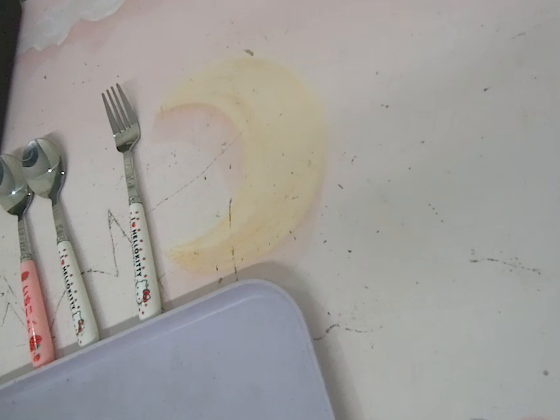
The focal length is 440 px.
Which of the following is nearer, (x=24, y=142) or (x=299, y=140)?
(x=299, y=140)

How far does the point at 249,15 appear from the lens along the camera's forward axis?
34.3cm

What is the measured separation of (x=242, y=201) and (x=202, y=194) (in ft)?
0.106

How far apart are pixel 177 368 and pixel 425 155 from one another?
194 mm

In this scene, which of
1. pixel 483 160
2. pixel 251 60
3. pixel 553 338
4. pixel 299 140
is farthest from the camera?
pixel 251 60

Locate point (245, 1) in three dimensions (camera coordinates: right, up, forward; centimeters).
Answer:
(-2.8, 15.7, 34.9)

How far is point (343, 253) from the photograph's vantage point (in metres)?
0.260

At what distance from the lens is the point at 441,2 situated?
28.9 cm

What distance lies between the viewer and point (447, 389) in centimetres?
22.2

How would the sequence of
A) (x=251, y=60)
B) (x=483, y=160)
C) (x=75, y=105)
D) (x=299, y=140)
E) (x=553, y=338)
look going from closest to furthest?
1. (x=553, y=338)
2. (x=483, y=160)
3. (x=299, y=140)
4. (x=251, y=60)
5. (x=75, y=105)

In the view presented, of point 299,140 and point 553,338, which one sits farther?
point 299,140

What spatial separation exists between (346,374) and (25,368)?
0.236m

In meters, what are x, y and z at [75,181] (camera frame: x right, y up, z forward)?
(-0.170, 0.022, 0.353)

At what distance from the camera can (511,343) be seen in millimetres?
219

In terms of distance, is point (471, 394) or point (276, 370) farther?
point (276, 370)

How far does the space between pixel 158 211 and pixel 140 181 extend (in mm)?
31

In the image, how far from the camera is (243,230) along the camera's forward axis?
287 millimetres

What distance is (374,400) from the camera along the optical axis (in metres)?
0.231

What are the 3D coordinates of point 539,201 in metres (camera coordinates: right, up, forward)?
(0.134, 0.005, 0.234)

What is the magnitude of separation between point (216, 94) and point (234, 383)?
0.193 m

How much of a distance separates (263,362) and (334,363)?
1.66 inches

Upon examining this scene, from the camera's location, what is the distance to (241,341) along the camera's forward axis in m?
0.264

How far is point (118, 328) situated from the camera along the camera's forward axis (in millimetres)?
298
